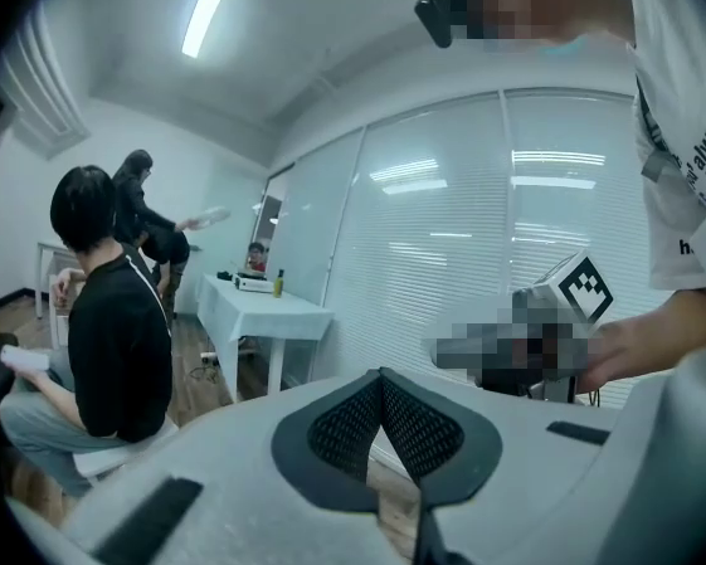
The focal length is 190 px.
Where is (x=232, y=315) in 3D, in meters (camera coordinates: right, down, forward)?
(-0.590, 0.161, 0.856)

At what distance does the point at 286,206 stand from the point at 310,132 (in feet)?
3.37

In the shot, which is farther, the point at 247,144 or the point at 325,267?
the point at 247,144

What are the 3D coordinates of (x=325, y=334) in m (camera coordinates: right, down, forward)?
(-0.196, 0.361, 1.313)

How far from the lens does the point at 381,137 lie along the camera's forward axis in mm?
1207

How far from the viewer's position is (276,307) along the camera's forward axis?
103.4cm

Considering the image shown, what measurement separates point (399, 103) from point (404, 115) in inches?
6.72

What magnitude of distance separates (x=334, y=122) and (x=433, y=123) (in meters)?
1.22

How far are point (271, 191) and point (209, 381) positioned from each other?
2.51 metres

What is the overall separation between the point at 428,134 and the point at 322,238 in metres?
1.05

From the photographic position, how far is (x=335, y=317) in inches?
49.81

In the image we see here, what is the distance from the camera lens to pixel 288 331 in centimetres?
100.4

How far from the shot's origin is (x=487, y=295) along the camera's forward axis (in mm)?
697

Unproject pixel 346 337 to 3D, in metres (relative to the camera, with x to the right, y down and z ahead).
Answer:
(-0.042, 0.351, 1.184)

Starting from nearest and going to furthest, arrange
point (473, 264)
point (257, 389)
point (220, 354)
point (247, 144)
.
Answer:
point (473, 264) < point (220, 354) < point (257, 389) < point (247, 144)

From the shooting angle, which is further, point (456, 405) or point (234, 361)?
point (234, 361)

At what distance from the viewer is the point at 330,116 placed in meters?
1.74

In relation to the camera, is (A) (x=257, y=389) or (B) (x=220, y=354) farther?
(A) (x=257, y=389)

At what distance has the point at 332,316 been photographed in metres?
1.28

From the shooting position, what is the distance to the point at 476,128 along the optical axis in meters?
0.76

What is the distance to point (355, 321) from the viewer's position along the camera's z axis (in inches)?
45.44

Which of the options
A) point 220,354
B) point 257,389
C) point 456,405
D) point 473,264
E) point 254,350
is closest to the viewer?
point 456,405

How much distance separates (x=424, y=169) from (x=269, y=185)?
2.51 meters
